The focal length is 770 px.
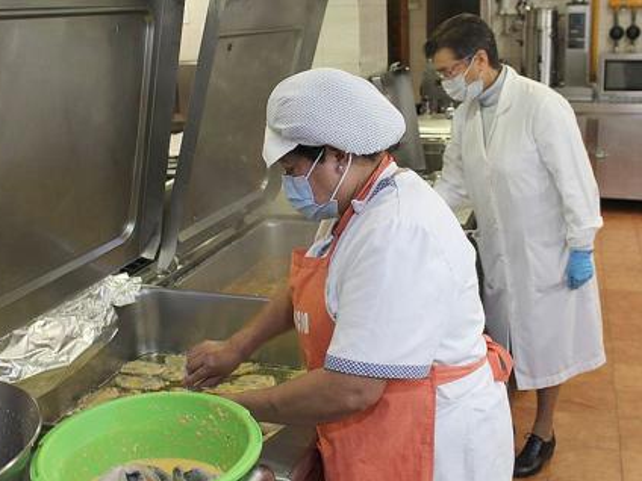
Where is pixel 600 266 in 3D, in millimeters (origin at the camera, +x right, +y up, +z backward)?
(1617, -154, -4516)

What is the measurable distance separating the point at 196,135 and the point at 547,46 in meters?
4.25

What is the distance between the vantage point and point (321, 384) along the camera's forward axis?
1189mm

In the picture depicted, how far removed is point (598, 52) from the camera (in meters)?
5.85

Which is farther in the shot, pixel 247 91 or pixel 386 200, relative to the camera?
pixel 247 91

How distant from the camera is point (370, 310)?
1139 mm

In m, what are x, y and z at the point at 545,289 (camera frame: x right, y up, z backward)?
(0.69, -0.15, -2.39)

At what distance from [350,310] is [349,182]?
0.21 metres

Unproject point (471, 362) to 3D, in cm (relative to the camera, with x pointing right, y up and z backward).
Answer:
(26, -21, -133)

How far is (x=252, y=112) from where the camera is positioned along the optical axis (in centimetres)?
227

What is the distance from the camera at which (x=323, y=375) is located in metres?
1.19

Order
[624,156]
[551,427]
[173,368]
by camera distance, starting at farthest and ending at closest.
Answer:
[624,156] > [551,427] > [173,368]

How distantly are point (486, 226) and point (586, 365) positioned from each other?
568mm

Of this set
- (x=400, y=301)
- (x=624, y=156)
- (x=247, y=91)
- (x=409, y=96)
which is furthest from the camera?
(x=624, y=156)

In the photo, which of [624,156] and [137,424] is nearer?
[137,424]

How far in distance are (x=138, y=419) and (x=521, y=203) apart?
1471mm

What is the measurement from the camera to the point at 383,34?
393 cm

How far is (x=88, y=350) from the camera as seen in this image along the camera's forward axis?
1715mm

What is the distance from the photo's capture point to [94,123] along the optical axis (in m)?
1.71

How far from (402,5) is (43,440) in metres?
5.70

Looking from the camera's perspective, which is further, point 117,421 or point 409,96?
point 409,96

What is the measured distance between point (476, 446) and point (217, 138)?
3.76 feet

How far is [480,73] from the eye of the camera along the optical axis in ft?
7.60
